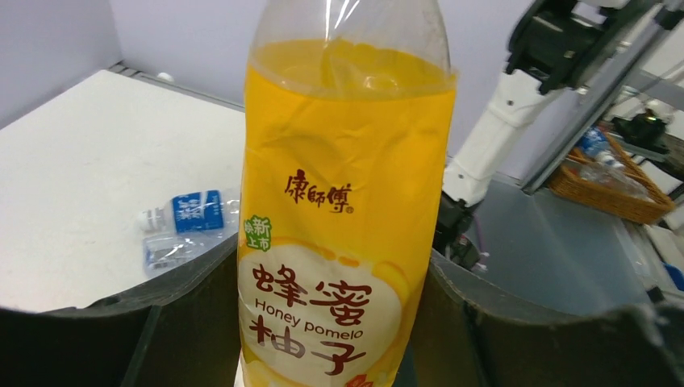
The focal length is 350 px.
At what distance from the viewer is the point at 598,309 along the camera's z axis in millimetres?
643

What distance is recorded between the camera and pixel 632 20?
0.338 meters

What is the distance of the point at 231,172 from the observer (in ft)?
2.158

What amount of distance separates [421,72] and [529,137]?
0.818 metres

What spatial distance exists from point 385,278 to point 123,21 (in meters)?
0.962

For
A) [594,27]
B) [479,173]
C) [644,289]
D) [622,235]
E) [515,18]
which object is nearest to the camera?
[594,27]

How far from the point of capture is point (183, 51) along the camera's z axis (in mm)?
804

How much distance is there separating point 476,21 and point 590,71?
33.6 cm

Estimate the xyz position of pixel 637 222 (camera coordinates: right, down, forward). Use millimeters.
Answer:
(726, 61, 841)

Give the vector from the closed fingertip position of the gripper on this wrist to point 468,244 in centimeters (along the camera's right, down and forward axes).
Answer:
(24.7, 7.2, 50.9)

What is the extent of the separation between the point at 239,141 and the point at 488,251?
0.544m

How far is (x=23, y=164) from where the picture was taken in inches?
22.05

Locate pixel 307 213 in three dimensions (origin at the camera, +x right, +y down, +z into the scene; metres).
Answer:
(-0.007, 0.003, 0.079)

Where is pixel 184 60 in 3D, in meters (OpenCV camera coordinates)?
(-0.369, -0.326, 0.820)

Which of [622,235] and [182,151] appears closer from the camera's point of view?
[182,151]

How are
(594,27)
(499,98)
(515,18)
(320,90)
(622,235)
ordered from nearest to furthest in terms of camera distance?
(320,90)
(594,27)
(499,98)
(515,18)
(622,235)

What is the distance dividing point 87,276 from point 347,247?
0.523 m

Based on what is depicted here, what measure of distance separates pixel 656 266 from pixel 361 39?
38.22 inches

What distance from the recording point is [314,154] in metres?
0.075

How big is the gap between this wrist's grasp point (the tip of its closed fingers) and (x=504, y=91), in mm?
371

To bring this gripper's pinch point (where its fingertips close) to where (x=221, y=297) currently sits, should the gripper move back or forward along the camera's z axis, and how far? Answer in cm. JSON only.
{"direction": "back", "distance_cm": 5.8}

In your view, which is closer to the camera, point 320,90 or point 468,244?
point 320,90

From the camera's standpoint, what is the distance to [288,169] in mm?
77

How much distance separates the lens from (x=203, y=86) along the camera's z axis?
33.69 inches

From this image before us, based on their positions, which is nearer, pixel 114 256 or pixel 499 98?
pixel 499 98

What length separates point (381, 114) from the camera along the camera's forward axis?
73 millimetres

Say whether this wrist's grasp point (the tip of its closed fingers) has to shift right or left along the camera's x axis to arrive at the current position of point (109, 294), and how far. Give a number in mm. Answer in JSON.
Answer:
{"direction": "left", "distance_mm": 299}
